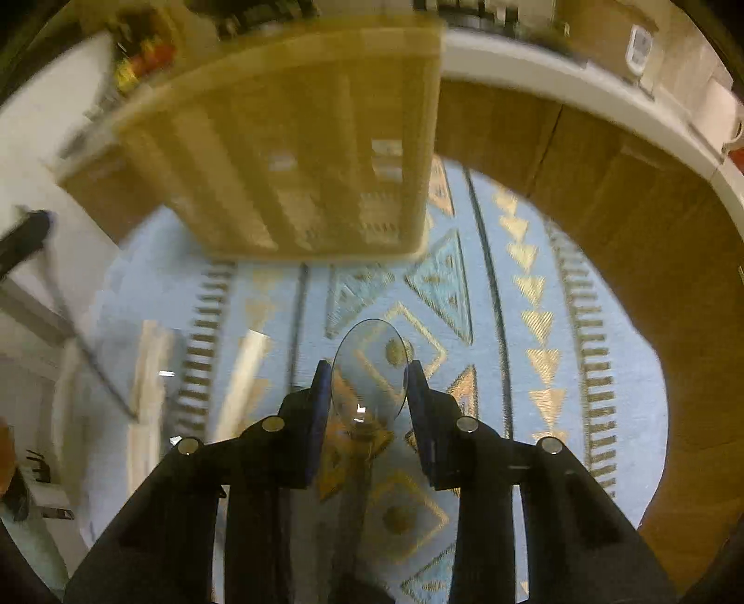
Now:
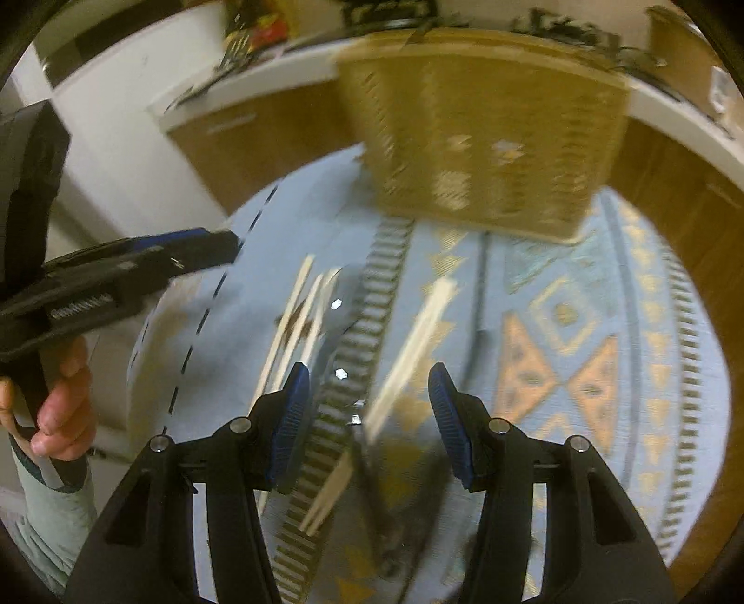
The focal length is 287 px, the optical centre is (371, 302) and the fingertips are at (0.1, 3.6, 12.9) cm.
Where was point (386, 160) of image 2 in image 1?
[190, 211]
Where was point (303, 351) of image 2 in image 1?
[150, 418]
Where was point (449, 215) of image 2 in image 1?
[266, 254]
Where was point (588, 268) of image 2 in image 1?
[439, 285]
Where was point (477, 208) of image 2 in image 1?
[289, 242]
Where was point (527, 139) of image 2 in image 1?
[326, 148]
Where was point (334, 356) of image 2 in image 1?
[173, 422]
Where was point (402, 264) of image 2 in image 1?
[222, 319]
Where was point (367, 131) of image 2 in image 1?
[163, 187]
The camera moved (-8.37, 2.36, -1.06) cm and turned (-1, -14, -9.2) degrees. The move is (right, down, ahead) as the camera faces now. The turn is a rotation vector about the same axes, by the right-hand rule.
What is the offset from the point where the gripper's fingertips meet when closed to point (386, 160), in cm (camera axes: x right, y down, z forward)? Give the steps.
Match in image 1: (190, 211)
Lens distortion: too large to triangulate
Depth ≈ 19.8 cm
Right of the camera ≈ 1.2 cm
Down from the camera ≈ -10.7 cm
Offset = (right, down, depth) - fingertips = (1.2, -10.7, 19.8) - (0.1, 3.6, 12.9) = (1.1, -14.3, 6.9) cm
Would closing now pinch that exact spot? no
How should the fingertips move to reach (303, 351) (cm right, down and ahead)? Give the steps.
Match in image 1: (150, 418)
Lens distortion: too large to triangulate
Depth ≈ 20.2 cm
Right of the camera = (x - centre x) × depth / focal length = (303 - 371) × 20.2 / 287 = -4.8 cm
Down from the camera = (y - centre y) × depth / focal length = (351 - 302) × 20.2 / 287 = 3.4 cm
Offset = (right, down, depth) - fingertips = (-4.8, 3.4, 20.2) - (0.1, 3.6, 12.9) = (-4.9, -0.2, 7.3) cm
Would closing now pinch that exact spot? no
